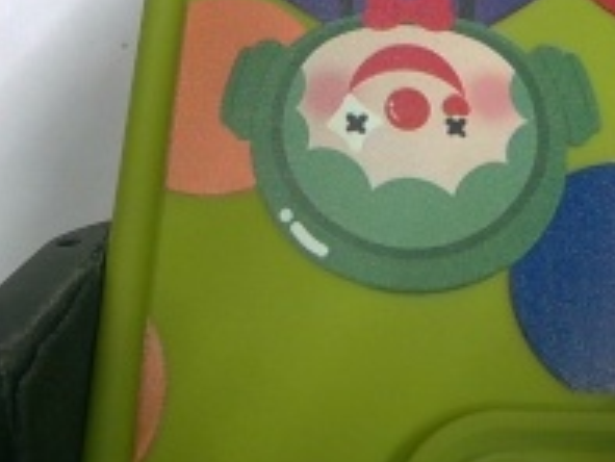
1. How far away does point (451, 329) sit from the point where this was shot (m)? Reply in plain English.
It's roughly 0.072 meters from the lens.
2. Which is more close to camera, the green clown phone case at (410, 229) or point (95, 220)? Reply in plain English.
The nearer one is the green clown phone case at (410, 229).
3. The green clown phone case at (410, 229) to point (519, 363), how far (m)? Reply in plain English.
About 0.018 meters, straight-line.
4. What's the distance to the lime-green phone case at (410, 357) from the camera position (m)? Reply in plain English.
It's roughly 0.072 meters from the lens.
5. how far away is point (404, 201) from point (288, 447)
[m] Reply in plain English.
About 0.029 meters, straight-line.
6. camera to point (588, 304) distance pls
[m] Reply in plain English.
Looks like 0.072 meters.
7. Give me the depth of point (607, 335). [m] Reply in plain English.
Looks like 0.071 meters.
